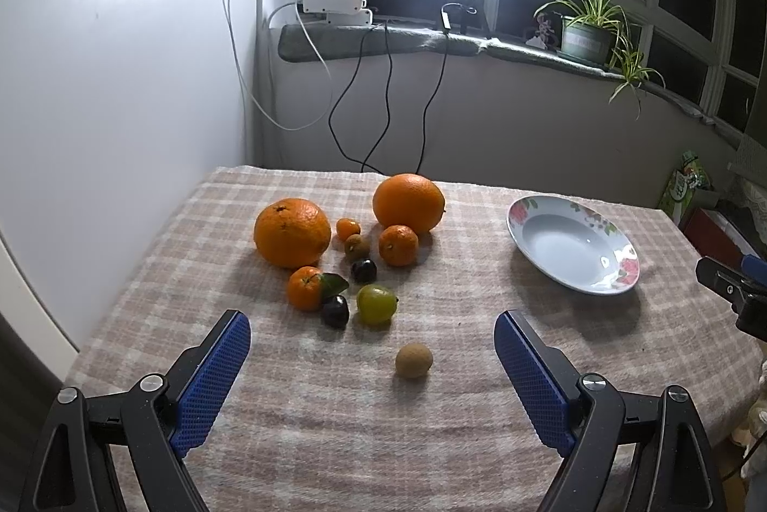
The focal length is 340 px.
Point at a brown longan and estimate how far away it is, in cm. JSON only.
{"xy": [414, 360], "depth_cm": 22.2}
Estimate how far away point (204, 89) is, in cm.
44.6
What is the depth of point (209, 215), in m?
0.381
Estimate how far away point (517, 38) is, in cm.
115.4
